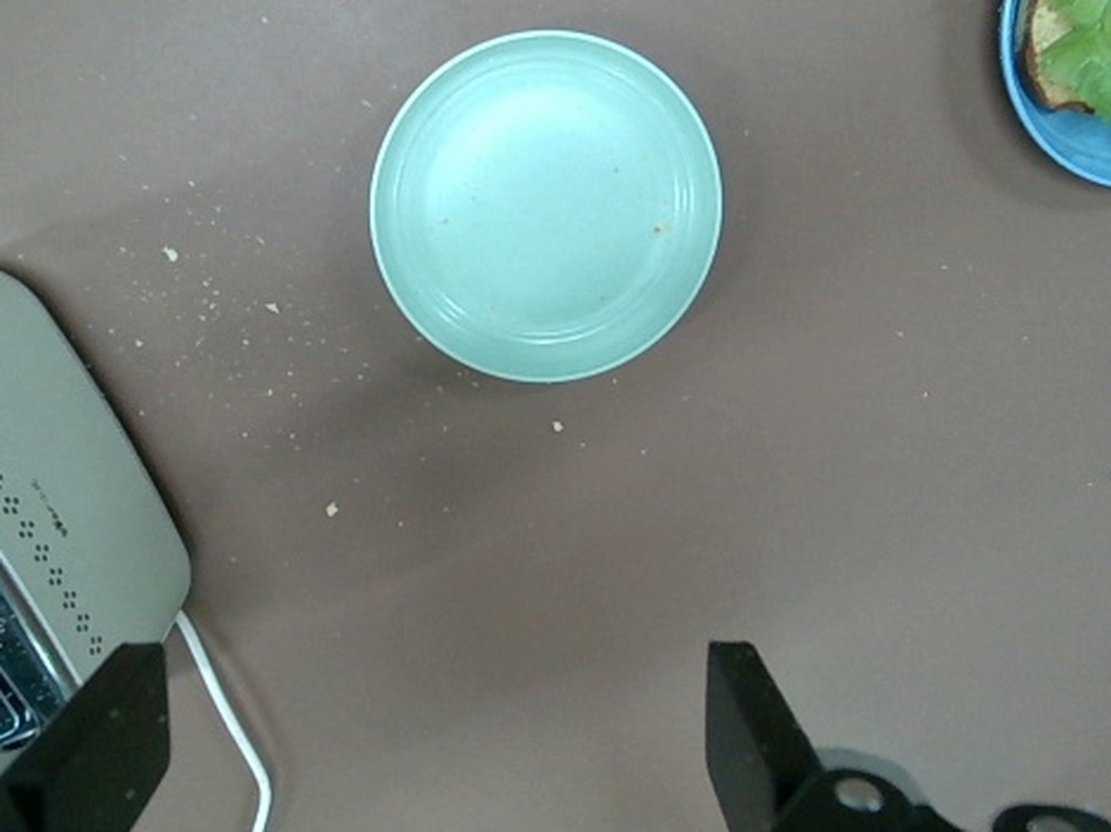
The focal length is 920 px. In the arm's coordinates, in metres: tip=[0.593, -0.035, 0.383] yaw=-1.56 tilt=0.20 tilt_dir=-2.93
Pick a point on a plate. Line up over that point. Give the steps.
Plate: pixel (546, 189)
Going straight down, the gripper lands at: (452, 241)
Gap right in the image ≈ 0.054 m
Gap up in the image ≈ 0.028 m
Image right, in the arm's axes = (cos(yaw), sin(yaw)) = (cos(-1.56), sin(-1.56)) = (0.011, -1.000)
Image up, in the arm's axes = (-sin(yaw), cos(yaw)) = (1.000, 0.011)
Move = gap right × image right + gap up × image up = 0.054 × (0.011, -1.000) + 0.028 × (1.000, 0.011) = (0.029, -0.054) m
Target = tip + move = (0.593, -0.035) + (0.029, -0.054) = (0.622, -0.089) m
Length of the move = √(0.029² + (-0.054)²) = 0.061 m
Lined up before moving (within 0.02 m)? 0.061 ≥ 0.02, so no
